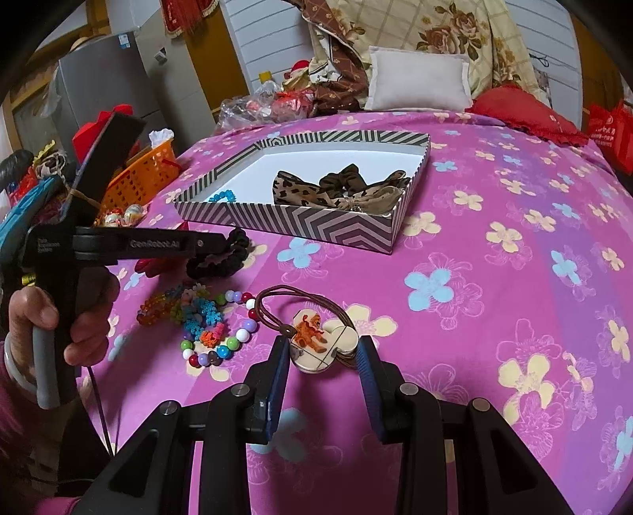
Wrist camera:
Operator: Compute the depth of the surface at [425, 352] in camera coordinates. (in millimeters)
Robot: 131 millimeters
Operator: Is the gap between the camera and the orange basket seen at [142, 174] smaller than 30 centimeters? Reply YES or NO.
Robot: NO
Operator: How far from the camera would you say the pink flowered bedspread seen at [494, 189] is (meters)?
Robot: 0.223 meters
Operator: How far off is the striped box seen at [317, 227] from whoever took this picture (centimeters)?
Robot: 20.5 centimeters
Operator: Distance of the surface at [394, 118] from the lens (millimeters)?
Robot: 434 millimeters
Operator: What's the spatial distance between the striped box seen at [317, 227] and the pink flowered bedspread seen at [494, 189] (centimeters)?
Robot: 22.3 centimeters
